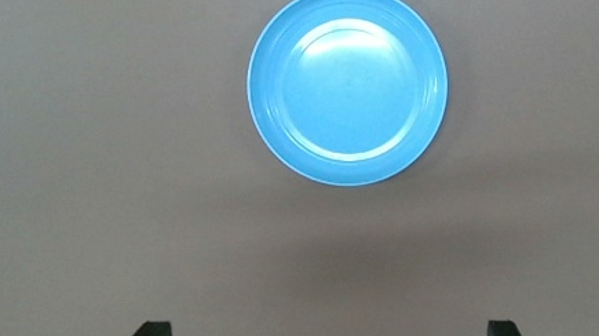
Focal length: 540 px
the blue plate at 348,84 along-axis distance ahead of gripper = 38.6 cm
